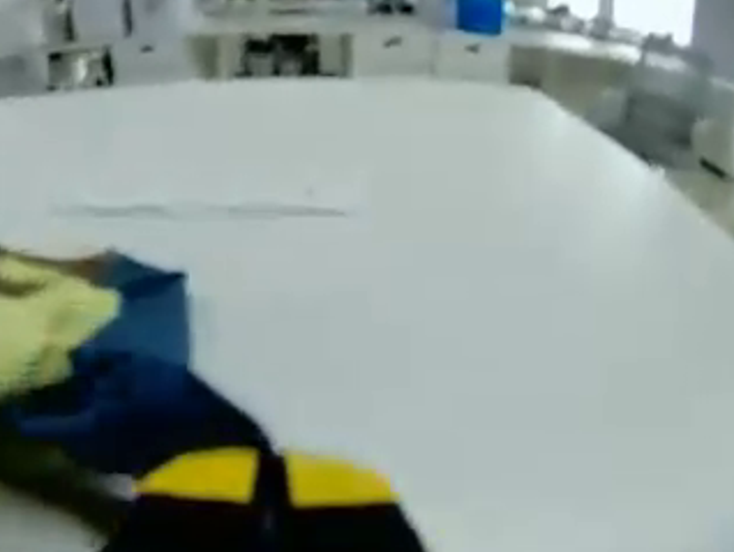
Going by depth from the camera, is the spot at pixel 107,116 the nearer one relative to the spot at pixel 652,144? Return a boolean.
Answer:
true
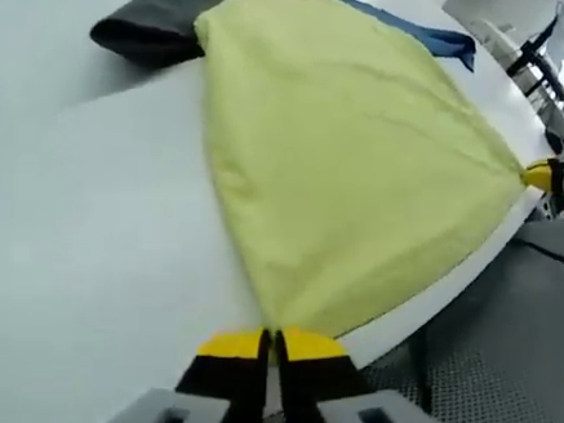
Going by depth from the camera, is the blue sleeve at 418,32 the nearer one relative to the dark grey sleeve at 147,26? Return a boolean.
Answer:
false
